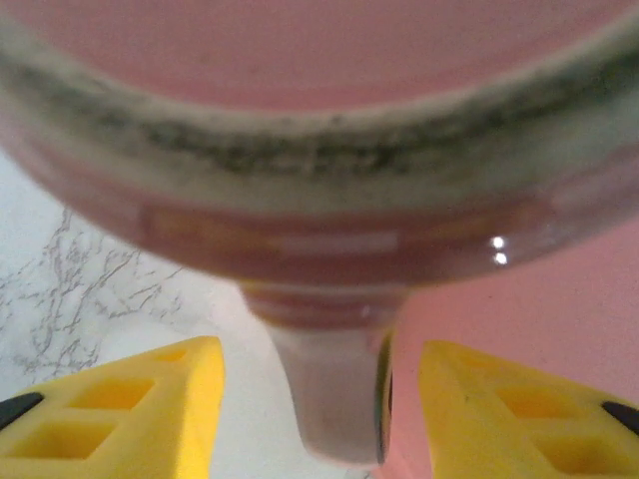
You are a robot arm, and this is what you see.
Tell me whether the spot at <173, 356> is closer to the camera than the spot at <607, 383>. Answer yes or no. yes
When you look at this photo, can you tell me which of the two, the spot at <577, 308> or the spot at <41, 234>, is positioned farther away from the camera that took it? spot at <41, 234>
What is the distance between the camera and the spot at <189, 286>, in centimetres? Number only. 15.0
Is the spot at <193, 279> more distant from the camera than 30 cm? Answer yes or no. no
